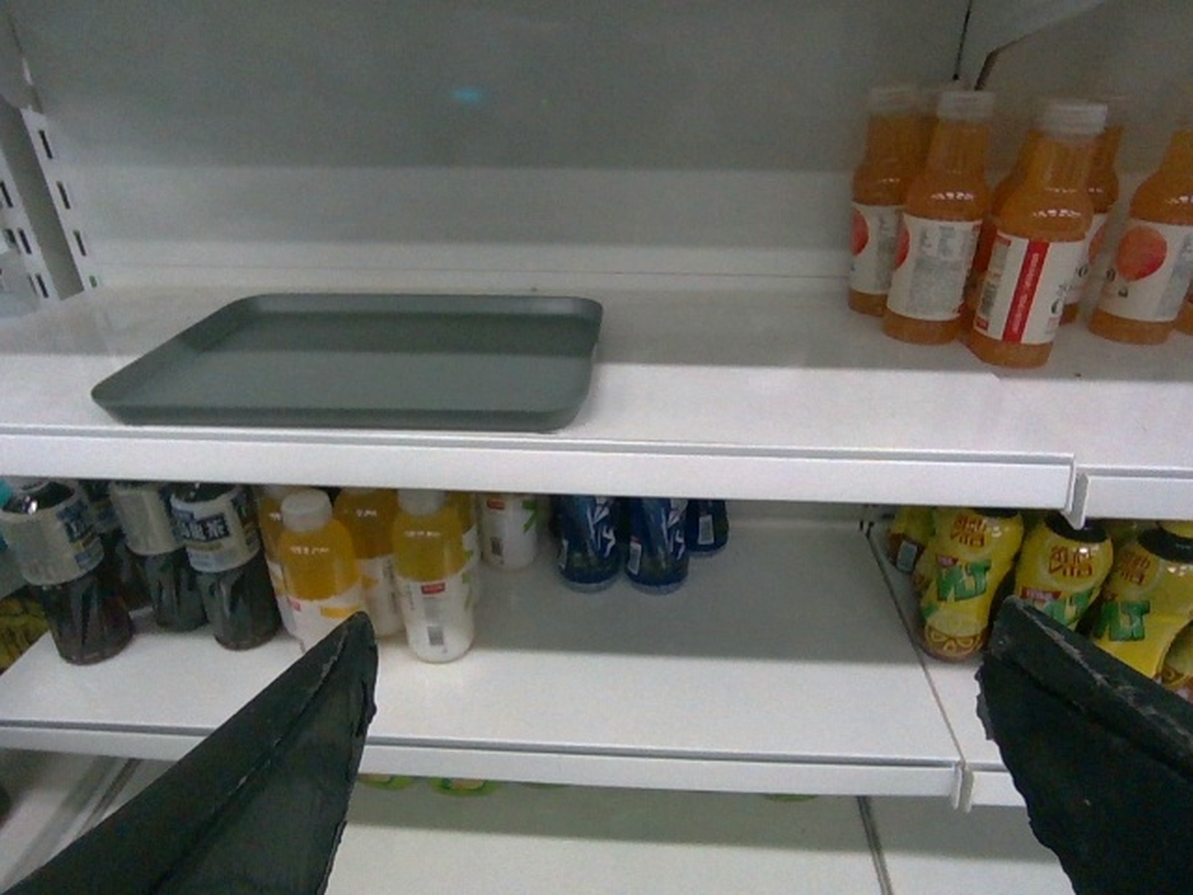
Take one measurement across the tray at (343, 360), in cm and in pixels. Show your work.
Real size ≈ 34.5 cm
Edges: (143, 357), (590, 364)
Size in pixels = √((590 − 143)² + (364 − 357)²) = 447 px
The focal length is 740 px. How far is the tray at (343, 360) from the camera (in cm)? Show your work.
Depth = focal length × real size / size in pixels = 740 × 34.5 / 447 = 57.1 cm
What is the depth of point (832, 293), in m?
0.76
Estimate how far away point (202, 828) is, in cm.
6.4
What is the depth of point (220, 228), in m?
0.78
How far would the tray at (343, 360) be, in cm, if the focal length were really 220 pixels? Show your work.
Depth = focal length × real size / size in pixels = 220 × 34.5 / 447 = 17.0 cm
